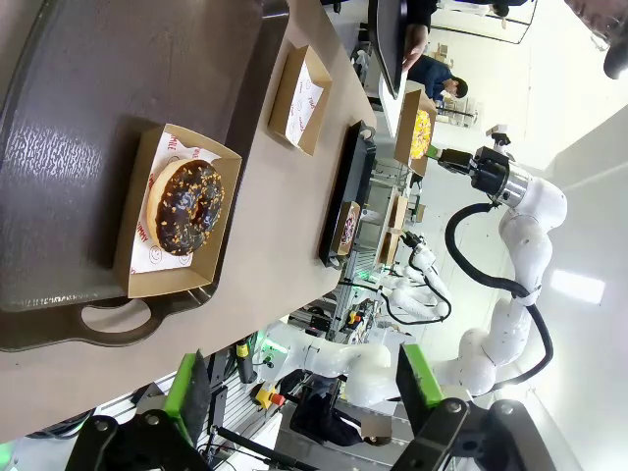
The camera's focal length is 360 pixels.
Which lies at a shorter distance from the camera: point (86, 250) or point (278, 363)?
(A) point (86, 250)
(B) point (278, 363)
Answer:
(A) point (86, 250)
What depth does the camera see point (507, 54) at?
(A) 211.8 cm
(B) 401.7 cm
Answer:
(B) 401.7 cm
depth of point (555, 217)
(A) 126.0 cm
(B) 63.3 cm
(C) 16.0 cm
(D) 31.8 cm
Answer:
(B) 63.3 cm
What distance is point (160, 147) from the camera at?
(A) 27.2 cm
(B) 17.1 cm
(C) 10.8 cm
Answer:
(A) 27.2 cm
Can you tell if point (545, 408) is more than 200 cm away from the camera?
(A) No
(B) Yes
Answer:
(B) Yes
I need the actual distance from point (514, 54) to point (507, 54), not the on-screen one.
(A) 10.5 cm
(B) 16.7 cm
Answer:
(A) 10.5 cm
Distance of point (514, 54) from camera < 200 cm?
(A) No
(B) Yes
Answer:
(A) No
